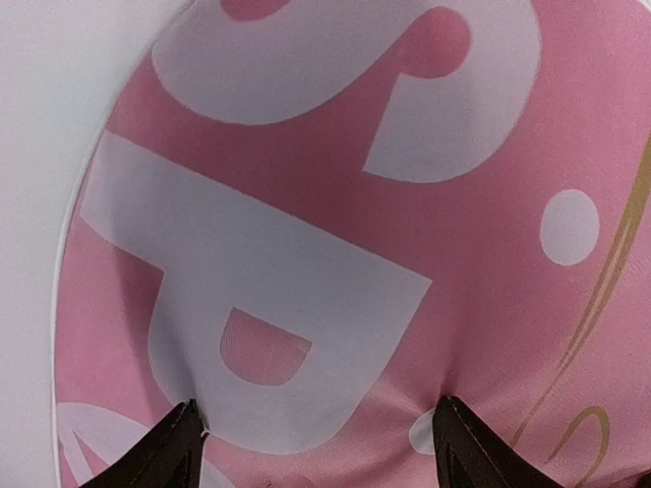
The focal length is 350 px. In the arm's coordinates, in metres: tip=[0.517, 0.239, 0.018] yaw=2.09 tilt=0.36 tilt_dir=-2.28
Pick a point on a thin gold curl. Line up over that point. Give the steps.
Thin gold curl: pixel (600, 295)
Where the gripper would land: (316, 419)
Offset right in the picture ~ 0.088 m
Offset up in the picture ~ 0.037 m
Picture right, in the arm's axes = (cos(yaw), sin(yaw)) = (cos(2.09), sin(2.09)) = (-0.496, 0.868)
Picture up, in the arm's axes = (-sin(yaw), cos(yaw)) = (-0.868, -0.496)
Move = offset right * picture right + offset up * picture up = 0.088 * (-0.496, 0.868) + 0.037 * (-0.868, -0.496) = (-0.076, 0.058) m
Goal = tip + move = (0.517, 0.239) + (-0.076, 0.058) = (0.441, 0.297) m
Distance to move = sqrt((-0.076)**2 + 0.058**2) = 0.096 m
Already lined up (within 0.02 m)? 0.096 >= 0.02, so no
